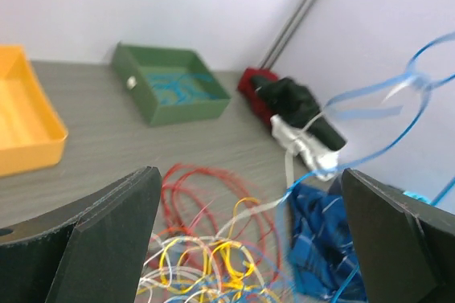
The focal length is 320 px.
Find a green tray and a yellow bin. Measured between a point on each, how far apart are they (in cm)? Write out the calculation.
Green tray: at (172, 87), depth ≈ 72.9 cm
Yellow bin: at (33, 131), depth ≈ 47.5 cm
Difference across the image ≈ 18.0 cm
Depth difference = 72.9 − 47.5 = 25.4 cm
Straight-line distance = √(difference across the image² + depth difference²) = √(18.0² + 25.4²) = 31.1 cm
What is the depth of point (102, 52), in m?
0.648
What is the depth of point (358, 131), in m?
0.808
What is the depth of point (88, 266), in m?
0.086
